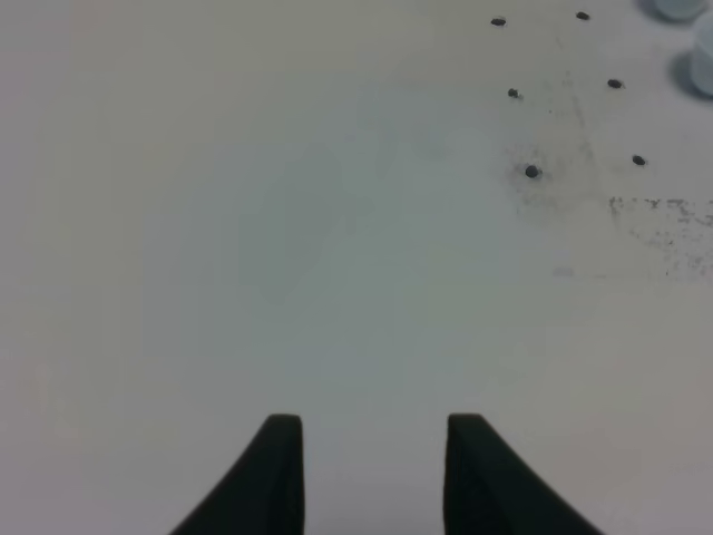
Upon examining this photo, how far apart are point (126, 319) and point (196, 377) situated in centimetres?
5.4

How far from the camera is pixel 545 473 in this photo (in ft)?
1.067

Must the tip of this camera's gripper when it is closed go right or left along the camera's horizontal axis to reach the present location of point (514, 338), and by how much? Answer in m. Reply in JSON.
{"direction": "right", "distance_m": 0.079}

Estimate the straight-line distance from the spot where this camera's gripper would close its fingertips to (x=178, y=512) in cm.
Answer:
22.0

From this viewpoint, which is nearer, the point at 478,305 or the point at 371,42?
the point at 478,305

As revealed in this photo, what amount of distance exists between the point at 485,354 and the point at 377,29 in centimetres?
28.1

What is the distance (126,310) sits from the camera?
37.0 centimetres

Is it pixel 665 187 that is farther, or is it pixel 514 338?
pixel 665 187

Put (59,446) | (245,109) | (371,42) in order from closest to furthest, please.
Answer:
(59,446) → (245,109) → (371,42)

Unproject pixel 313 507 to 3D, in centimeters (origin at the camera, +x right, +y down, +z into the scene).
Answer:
(-2.3, 10.8, 31.2)

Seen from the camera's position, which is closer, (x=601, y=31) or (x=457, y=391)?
(x=457, y=391)

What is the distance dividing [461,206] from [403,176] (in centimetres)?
4.3

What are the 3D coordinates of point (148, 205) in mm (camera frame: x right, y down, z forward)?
(-130, -40, 412)

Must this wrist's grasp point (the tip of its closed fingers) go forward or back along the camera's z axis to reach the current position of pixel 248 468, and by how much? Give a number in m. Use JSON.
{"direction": "back", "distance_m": 0.026}

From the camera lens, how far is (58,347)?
35.6 centimetres

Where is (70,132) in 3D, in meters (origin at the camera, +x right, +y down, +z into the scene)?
(-0.190, -0.091, 0.444)

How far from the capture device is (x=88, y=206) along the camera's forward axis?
0.410 metres

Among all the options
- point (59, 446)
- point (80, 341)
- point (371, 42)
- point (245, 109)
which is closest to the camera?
point (59, 446)

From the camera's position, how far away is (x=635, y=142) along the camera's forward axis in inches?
18.00

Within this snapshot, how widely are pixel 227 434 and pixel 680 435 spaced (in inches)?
8.82

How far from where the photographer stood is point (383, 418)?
1.111 ft

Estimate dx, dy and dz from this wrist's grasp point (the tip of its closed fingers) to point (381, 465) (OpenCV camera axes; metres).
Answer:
(0.006, 0.063, 0.201)

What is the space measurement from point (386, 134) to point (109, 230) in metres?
0.186

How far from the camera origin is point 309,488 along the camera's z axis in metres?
0.318

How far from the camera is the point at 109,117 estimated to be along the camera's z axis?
453 mm

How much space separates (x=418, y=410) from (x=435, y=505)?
4.7cm

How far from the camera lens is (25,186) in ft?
1.368
